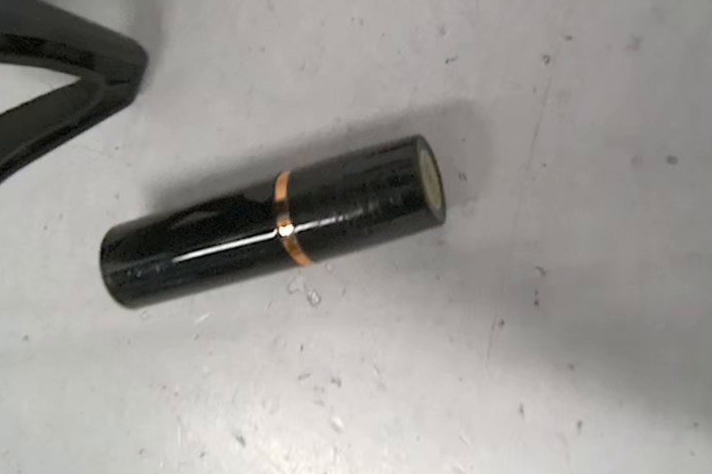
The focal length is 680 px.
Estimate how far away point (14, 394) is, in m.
0.189
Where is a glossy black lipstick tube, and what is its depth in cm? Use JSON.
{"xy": [366, 198], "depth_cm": 13.6}
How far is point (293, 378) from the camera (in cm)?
16.3
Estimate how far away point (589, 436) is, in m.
0.143
